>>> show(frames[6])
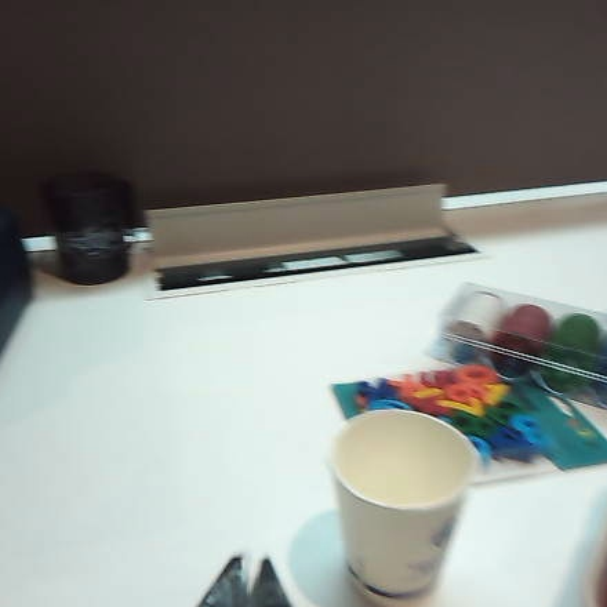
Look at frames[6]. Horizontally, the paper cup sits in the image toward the right.
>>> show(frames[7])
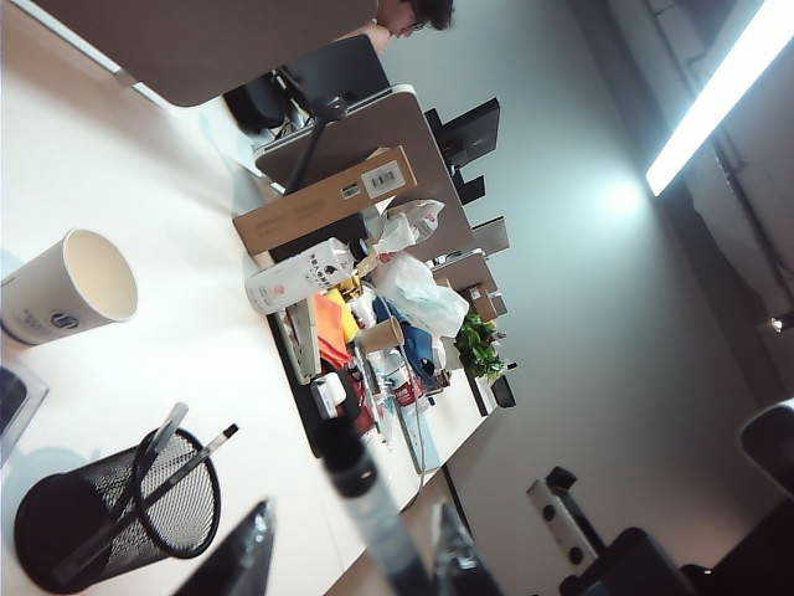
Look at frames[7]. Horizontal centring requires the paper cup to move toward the right.
